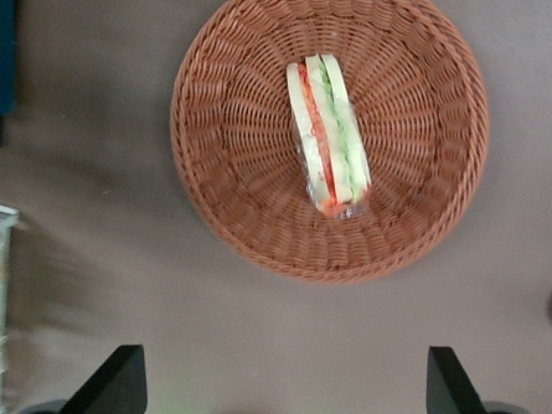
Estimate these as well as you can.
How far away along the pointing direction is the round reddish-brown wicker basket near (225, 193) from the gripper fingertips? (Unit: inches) 13.3 in
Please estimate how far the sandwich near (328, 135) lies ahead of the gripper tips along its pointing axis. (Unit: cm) 25.5 cm
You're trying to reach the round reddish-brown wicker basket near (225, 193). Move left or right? Left
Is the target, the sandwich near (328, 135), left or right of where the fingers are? Right
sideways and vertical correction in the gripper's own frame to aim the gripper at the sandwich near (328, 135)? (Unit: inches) 0.6 in right, then 2.5 in up
